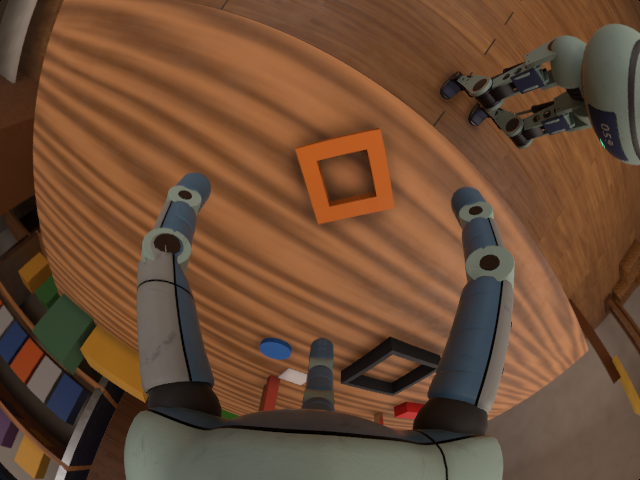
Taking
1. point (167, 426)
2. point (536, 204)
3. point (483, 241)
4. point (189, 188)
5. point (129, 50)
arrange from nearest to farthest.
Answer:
point (167, 426), point (483, 241), point (189, 188), point (129, 50), point (536, 204)

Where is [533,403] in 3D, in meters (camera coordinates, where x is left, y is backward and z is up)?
(-3.786, -2.324, -2.899)

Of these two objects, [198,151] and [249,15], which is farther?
[249,15]

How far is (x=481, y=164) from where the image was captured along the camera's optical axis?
1.036 metres

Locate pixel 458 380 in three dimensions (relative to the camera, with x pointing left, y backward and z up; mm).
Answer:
(-32, -42, -32)

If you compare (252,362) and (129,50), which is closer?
(129,50)

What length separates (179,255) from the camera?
0.225ft

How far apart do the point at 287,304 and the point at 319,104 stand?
323 mm

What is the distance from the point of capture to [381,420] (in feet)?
2.156

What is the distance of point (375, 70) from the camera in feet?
2.854

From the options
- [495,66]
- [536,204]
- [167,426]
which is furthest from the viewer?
[536,204]

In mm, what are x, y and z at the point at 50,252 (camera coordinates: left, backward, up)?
(884, -427, -41)

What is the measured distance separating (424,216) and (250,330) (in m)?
0.395

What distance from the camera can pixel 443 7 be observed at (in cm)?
64.5

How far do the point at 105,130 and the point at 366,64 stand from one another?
1.018 meters

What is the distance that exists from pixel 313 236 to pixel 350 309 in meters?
0.159

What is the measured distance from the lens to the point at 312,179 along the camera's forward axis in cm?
28.0

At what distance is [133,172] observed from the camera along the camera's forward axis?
29.9 cm

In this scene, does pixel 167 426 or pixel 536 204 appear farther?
pixel 536 204

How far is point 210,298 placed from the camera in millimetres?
424

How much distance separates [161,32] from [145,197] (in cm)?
26.2

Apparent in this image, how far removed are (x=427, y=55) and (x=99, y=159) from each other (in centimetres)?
124.5

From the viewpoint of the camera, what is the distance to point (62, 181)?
1.002 feet
